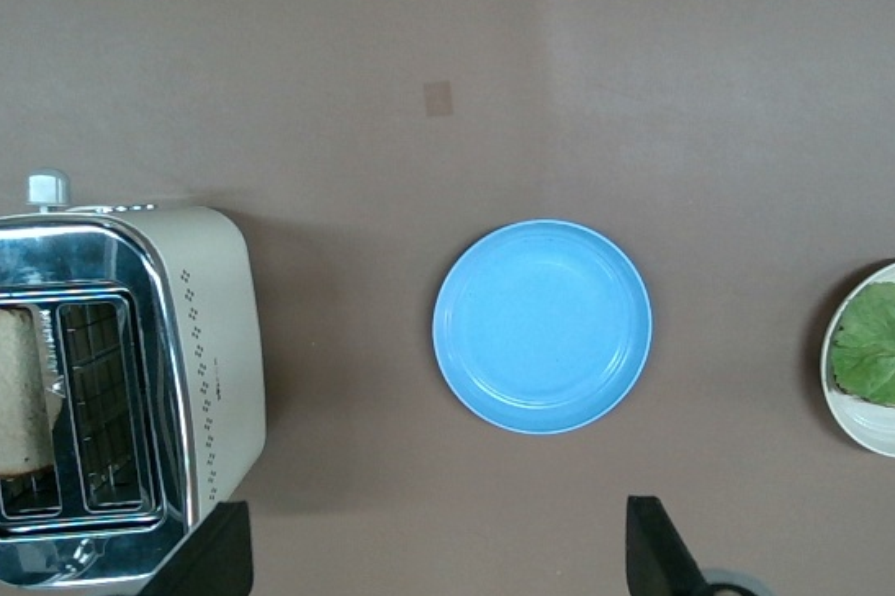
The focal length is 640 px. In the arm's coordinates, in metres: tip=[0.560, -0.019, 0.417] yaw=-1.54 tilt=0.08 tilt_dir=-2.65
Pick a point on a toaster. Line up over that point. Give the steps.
Toaster: at (138, 297)
Where the gripper would land: (456, 270)
Gap right in the picture: about -0.198 m
Gap up in the picture: about 0.014 m, ignoring height (the point only appears below the landing spot because of the viewpoint)
Picture right, in the arm's axes = (cos(yaw), sin(yaw)) = (cos(-1.54), sin(-1.54)) = (0.031, -1.000)
Picture up, in the arm's axes = (-sin(yaw), cos(yaw)) = (1.000, 0.031)
Move = gap right * picture right + gap up * picture up = -0.198 * (0.031, -1.000) + 0.014 * (1.000, 0.031) = (0.008, 0.198) m
Target = tip + move = (0.560, -0.019) + (0.008, 0.198) = (0.568, 0.179) m
Length of the move = sqrt(0.008^2 + 0.198^2) = 0.198 m
Lined up to begin with (within 0.02 m)? 0.198 >= 0.02, so no
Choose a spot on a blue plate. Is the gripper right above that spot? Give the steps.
Blue plate: at (540, 311)
Where the gripper would land: (456, 270)
Gap right in the picture: about 0.077 m
Gap up in the picture: about -0.042 m
Picture right, in the arm's axes = (cos(yaw), sin(yaw)) = (cos(-1.54), sin(-1.54)) = (0.031, -1.000)
Picture up, in the arm's axes = (-sin(yaw), cos(yaw)) = (1.000, 0.031)
Move = gap right * picture right + gap up * picture up = 0.077 * (0.031, -1.000) + (-0.042) * (1.000, 0.031) = (-0.040, -0.078) m
Target = tip + move = (0.560, -0.019) + (-0.040, -0.078) = (0.520, -0.097) m
Length of the move = sqrt((-0.040)^2 + (-0.078)^2) = 0.088 m
Lined up (within 0.02 m)? 0.088 >= 0.02, so no
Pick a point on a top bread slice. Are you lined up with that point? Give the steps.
Top bread slice: at (4, 436)
Where the gripper would land: (456, 270)
Gap right in the picture: about -0.278 m
Gap up in the picture: about -0.066 m
Picture right, in the arm's axes = (cos(yaw), sin(yaw)) = (cos(-1.54), sin(-1.54)) = (0.031, -1.000)
Picture up, in the arm's axes = (-sin(yaw), cos(yaw)) = (1.000, 0.031)
Move = gap right * picture right + gap up * picture up = -0.278 * (0.031, -1.000) + (-0.066) * (1.000, 0.031) = (-0.075, 0.276) m
Target = tip + move = (0.560, -0.019) + (-0.075, 0.276) = (0.485, 0.257) m
Length of the move = sqrt((-0.075)^2 + 0.276^2) = 0.286 m
Lined up (within 0.02 m)? 0.286 >= 0.02, so no
